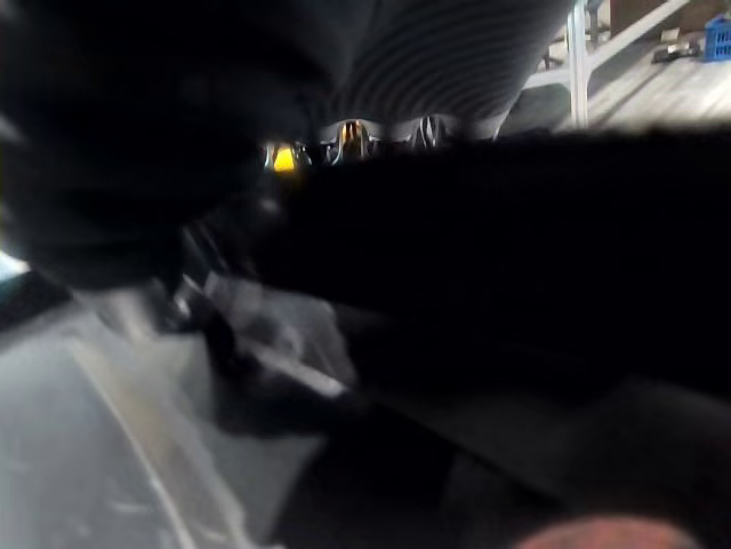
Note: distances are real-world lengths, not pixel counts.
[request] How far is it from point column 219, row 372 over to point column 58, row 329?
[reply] 71 mm.
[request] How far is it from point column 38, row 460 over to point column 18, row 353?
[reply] 44 mm.
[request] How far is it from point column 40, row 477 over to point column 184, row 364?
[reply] 34 mm.
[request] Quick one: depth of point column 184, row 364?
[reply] 81 mm.
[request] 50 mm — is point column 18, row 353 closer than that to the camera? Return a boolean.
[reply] False
